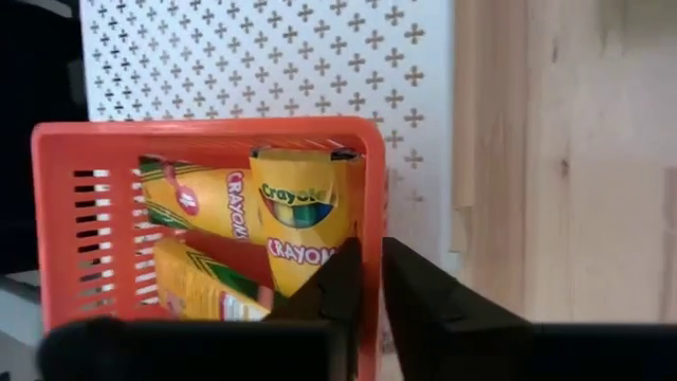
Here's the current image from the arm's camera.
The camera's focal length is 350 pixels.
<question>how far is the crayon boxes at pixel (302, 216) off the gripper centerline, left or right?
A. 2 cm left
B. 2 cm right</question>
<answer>A</answer>
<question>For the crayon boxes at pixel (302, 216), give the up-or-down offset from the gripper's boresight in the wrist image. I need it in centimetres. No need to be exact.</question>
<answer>1 cm up</answer>
